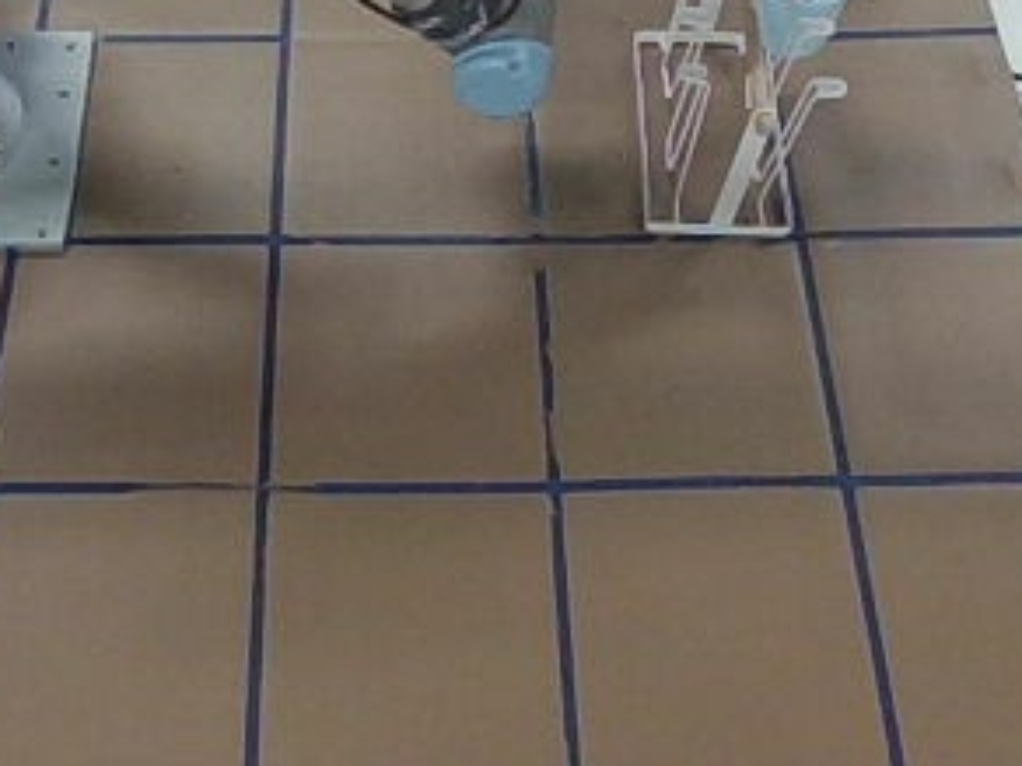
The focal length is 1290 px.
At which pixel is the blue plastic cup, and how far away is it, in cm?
(789, 26), 113.6 cm
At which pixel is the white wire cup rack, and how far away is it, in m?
(719, 117), 1.237 m
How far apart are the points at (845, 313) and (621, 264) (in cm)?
19.9
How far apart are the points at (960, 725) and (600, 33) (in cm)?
71.0
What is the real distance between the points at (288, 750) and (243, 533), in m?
0.17
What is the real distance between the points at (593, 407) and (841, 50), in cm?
47.9
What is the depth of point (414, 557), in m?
1.03
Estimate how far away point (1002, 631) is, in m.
1.00
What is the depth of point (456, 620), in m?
1.01
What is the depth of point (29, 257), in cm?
117.9
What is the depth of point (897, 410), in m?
1.09
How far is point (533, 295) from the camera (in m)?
1.15
